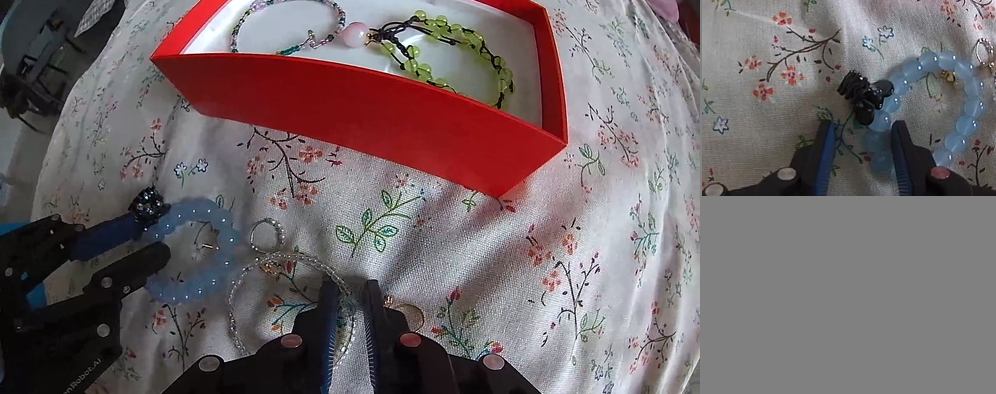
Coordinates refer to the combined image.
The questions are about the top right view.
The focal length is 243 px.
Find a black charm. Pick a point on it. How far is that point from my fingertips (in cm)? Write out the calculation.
Where the fingertips would meet: at (860, 130), depth ≈ 13.1 cm
Black charm: at (860, 95), depth ≈ 11.3 cm
Ahead = object depth − fingertip depth = 11.3 − 13.1 = -1.8 cm
Right of the fingertips ≈ 0.0 cm
Down from the fingertips ≈ -2.2 cm
Distance = √(ahead² + right² + down²) = √((-1.8)² + 0.0² + (-2.2)²) = 2.8 cm
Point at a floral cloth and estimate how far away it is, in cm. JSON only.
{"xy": [713, 16], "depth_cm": 13.3}
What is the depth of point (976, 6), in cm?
14.2
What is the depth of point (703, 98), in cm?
11.6
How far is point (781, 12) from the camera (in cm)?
13.4
